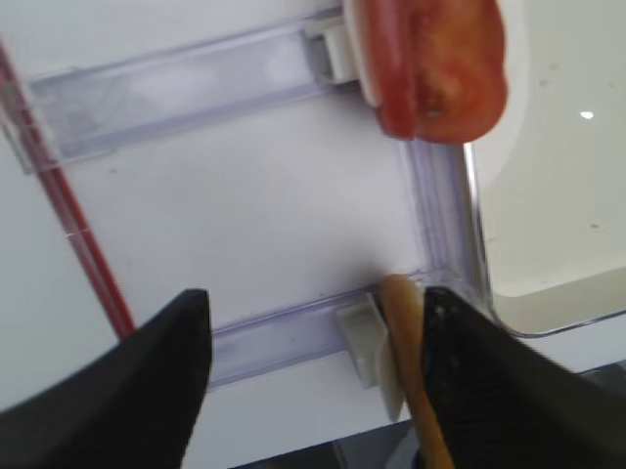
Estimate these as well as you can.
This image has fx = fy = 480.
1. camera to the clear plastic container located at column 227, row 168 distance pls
The clear plastic container located at column 227, row 168 appears at a camera distance of 22.5 cm.
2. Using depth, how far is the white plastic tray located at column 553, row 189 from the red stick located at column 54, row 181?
Between the white plastic tray located at column 553, row 189 and the red stick located at column 54, row 181, the distance is 24.4 cm.
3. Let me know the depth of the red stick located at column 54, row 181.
From where the picture was taken, the red stick located at column 54, row 181 is about 21.6 cm away.
